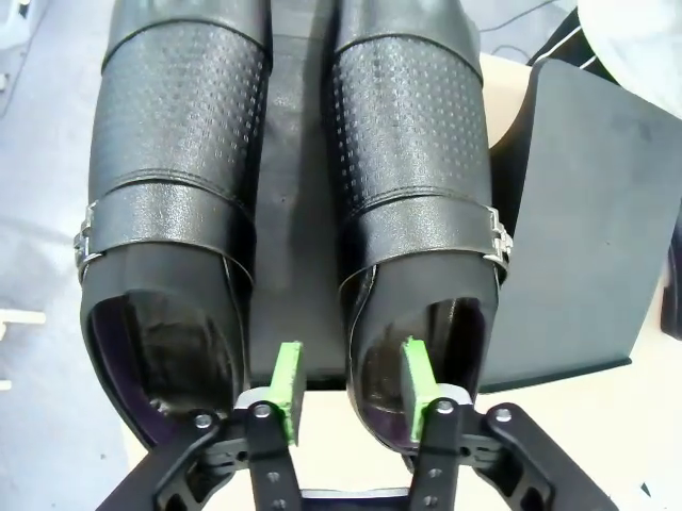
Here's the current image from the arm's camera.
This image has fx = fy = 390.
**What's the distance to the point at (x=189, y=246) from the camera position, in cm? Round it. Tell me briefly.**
The camera is separated from the point at (x=189, y=246) by 12 cm.

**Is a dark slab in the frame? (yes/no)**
Yes

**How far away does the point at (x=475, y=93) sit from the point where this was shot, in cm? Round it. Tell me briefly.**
From where the picture was taken, the point at (x=475, y=93) is about 17 cm away.

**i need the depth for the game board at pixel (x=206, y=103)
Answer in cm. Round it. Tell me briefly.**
I don't see the game board anywhere in the frame.

